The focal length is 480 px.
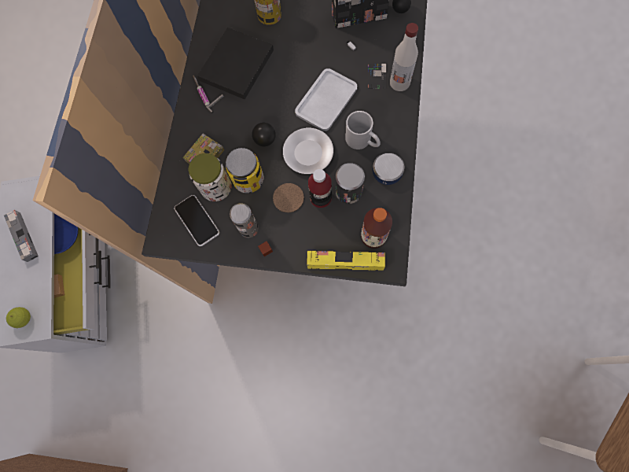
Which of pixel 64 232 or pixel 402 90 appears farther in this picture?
pixel 64 232

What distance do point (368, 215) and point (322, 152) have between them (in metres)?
0.29

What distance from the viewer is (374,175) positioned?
4.324 ft

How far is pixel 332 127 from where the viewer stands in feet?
4.54

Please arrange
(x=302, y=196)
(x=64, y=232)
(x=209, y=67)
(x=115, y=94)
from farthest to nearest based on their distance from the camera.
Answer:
(x=64, y=232)
(x=209, y=67)
(x=302, y=196)
(x=115, y=94)

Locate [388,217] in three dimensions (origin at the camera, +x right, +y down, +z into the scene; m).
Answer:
(0.176, -0.044, 1.147)

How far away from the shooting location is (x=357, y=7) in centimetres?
141.3

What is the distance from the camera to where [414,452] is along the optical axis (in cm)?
192.6

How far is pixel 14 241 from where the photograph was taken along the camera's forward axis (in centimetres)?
175.2

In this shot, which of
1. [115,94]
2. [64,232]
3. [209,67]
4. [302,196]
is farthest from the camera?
[64,232]

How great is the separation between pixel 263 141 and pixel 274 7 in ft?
1.42

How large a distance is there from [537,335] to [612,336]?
1.028ft

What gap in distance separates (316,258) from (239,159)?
12.77 inches

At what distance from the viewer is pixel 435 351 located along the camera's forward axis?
2.03 metres

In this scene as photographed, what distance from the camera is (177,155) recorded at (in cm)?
137.8

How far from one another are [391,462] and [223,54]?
1.64 meters

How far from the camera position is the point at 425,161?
2281mm

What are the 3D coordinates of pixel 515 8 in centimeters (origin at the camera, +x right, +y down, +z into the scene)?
(105.1, -119.1, 250.5)

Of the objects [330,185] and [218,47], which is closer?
[330,185]

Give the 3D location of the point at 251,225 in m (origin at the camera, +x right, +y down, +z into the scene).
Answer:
(-0.161, -0.027, 1.219)

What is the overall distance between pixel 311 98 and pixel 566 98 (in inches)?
62.16

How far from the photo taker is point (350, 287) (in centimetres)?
212.5
